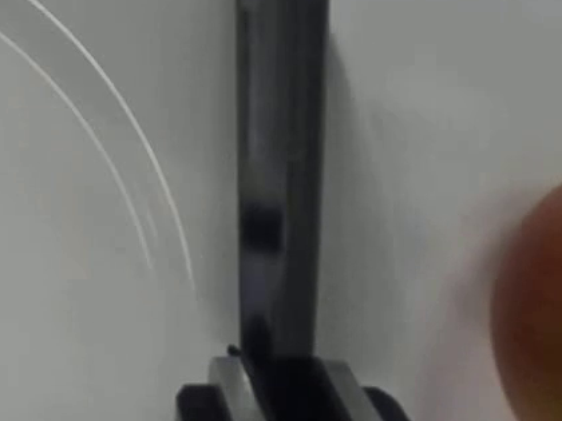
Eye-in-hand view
> What's the depth to the surface at 153,56, in millimeters? Roughly is fine. Number only.
191
> Tell me the distance from the camera to the surface at 179,79. (in millimeters) Roughly is fine. Number only.
193
> How far apart, point to point, are the surface at 179,79 and the surface at 2,400, in millimeters? Roughly is fine. Number only.
80
> What depth would a depth sensor at the camera report for the surface at 2,400, in millimeters? Roughly is fine. Number only.
194
> For this image, is the surface at 383,7 less than 100mm away from the camera? Return a boolean.
false
